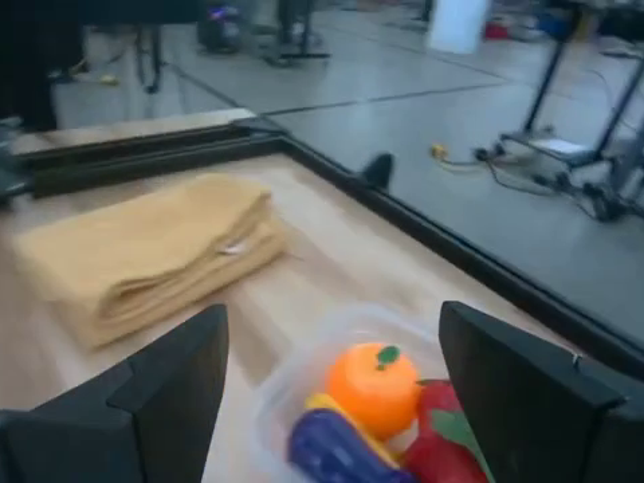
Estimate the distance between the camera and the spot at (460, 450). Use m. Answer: It's about 0.2 m away.
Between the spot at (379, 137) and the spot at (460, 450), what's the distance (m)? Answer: Best guess: 3.1 m.
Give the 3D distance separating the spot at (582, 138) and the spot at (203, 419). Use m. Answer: 3.6 m or so.
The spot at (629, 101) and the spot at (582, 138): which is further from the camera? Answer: The spot at (582, 138) lies farther out.
